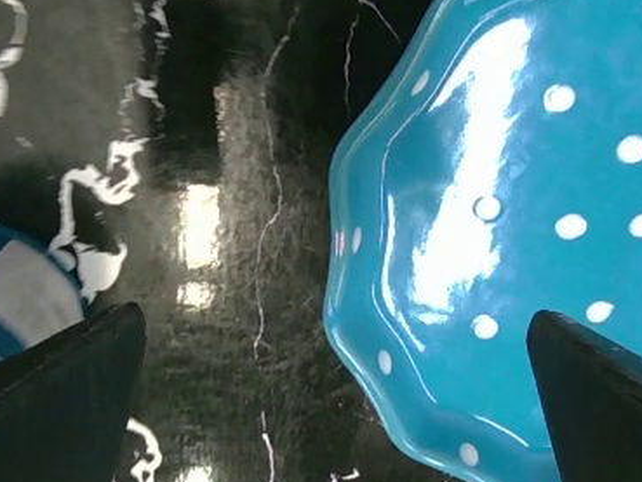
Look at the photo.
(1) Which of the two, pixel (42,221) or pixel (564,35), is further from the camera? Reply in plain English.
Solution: My answer is pixel (42,221).
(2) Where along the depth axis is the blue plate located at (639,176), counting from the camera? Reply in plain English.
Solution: Maybe 19.5 cm.
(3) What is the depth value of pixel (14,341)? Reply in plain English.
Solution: About 18.0 cm from the camera.
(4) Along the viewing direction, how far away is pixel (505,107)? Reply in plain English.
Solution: Roughly 18.7 cm.
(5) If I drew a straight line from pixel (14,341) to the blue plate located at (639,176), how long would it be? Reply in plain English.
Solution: About 18.0 cm.
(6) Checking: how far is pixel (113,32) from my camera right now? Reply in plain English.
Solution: Around 18.5 cm.
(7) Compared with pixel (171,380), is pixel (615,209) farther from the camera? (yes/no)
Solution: No
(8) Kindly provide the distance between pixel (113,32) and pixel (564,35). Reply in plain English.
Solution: They're about 12.2 cm apart.
